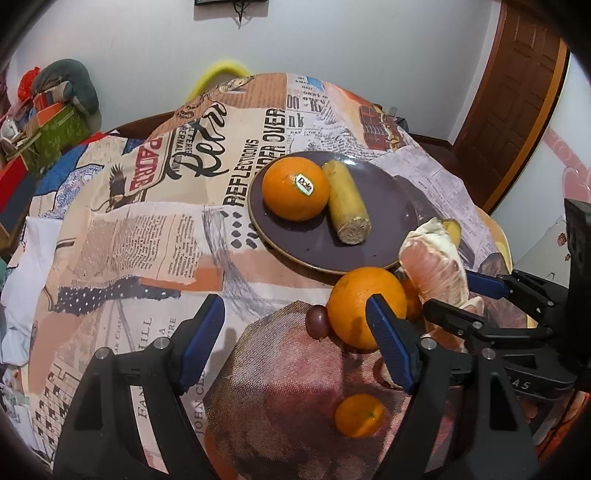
Prompt: What's the 3D distance the point at column 471, row 241 to the dark plate @ column 387, row 229? Use centimeters. Reply in plain English.
Response: Straight-line distance, the point at column 471, row 241 to the dark plate @ column 387, row 229: 16.8 cm.

Prompt: Which is the far one, the grape @ column 318, row 324 or the newspaper-print cloth @ column 154, row 236? Use a full sentence.
Response: Between the grape @ column 318, row 324 and the newspaper-print cloth @ column 154, row 236, the greater distance from the camera belongs to the newspaper-print cloth.

Prompt: Judge whether the small tangerine @ column 358, row 415 lies more than 20 cm away from the camera. True or false?
Response: False.

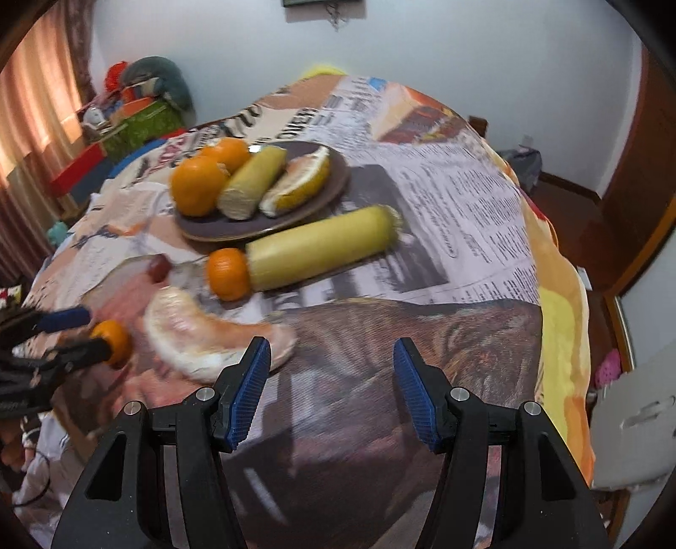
Prompt: What's the 3D distance the point at column 350, row 354 to the pomelo segment @ column 211, row 338? Use centimeters. Reply in plain English.
Response: Straight-line distance, the point at column 350, row 354 to the pomelo segment @ column 211, row 338: 8.1 cm.

Prompt: Which is the far one, the point at column 515, row 256 or the pomelo segment @ column 211, row 338? Use a full sentence.
Response: Between the point at column 515, row 256 and the pomelo segment @ column 211, row 338, the greater distance from the camera belongs to the point at column 515, row 256.

Prompt: Judge whether the point at column 178, row 171 lies more than 39 cm away from the camera. True or false?
Response: False.

